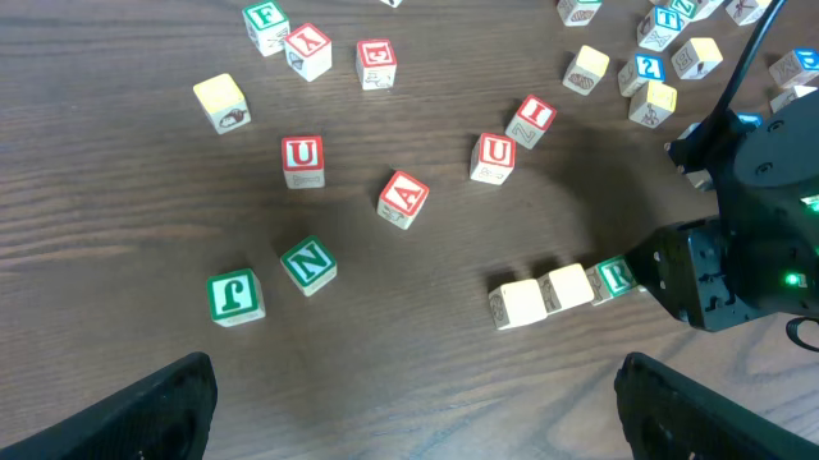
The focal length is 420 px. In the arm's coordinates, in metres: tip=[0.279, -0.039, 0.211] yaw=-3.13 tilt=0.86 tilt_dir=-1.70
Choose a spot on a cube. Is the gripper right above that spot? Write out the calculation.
Cube: at (234, 288)
Where the gripper would land: (359, 394)
Offset right in the image: about -0.087 m
Offset up in the image: about 0.064 m
Image right, in the arm's axes = (cos(yaw), sin(yaw)) = (cos(-3.13), sin(-3.13)) = (-1.000, -0.012)
Image up, in the arm's axes = (-sin(yaw), cos(yaw)) = (0.012, -1.000)
Move = offset right * image right + offset up * image up = -0.087 * (-1.000, -0.012) + 0.064 * (0.012, -1.000) = (0.088, -0.063) m
New position = tip + move = (0.279, -0.039) + (0.088, -0.063) = (0.367, -0.102) m
Length of the move = sqrt(0.088^2 + (-0.063)^2) = 0.108 m
Lined up (within 0.02 m)? 0.108 >= 0.02, so no
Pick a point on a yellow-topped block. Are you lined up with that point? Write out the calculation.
Yellow-topped block: at (218, 91)
Where the gripper would land: (359, 394)
Offset right in the image: about -0.124 m
Offset up in the image: about 0.219 m
Image right, in the arm's axes = (cos(yaw), sin(yaw)) = (cos(-3.13), sin(-3.13)) = (-1.000, -0.012)
Image up, in the arm's axes = (-sin(yaw), cos(yaw)) = (0.012, -1.000)
Move = offset right * image right + offset up * image up = -0.124 * (-1.000, -0.012) + 0.219 * (0.012, -1.000) = (0.127, -0.218) m
New position = tip + move = (0.279, -0.039) + (0.127, -0.218) = (0.406, -0.257) m
Length of the move = sqrt(0.127^2 + (-0.218)^2) = 0.252 m
Lined up (within 0.02 m)? 0.252 >= 0.02, so no
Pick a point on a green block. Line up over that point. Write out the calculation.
Green block: at (309, 261)
Where the gripper would land: (359, 394)
Offset right in the image: about -0.041 m
Offset up in the image: about 0.085 m
Image right, in the arm's axes = (cos(yaw), sin(yaw)) = (cos(-3.13), sin(-3.13)) = (-1.000, -0.012)
Image up, in the arm's axes = (-sin(yaw), cos(yaw)) = (0.012, -1.000)
Move = offset right * image right + offset up * image up = -0.041 * (-1.000, -0.012) + 0.085 * (0.012, -1.000) = (0.042, -0.085) m
New position = tip + move = (0.279, -0.039) + (0.042, -0.085) = (0.321, -0.124) m
Length of the move = sqrt(0.042^2 + (-0.085)^2) = 0.095 m
Already lined up (within 0.02 m)? 0.095 >= 0.02, so no
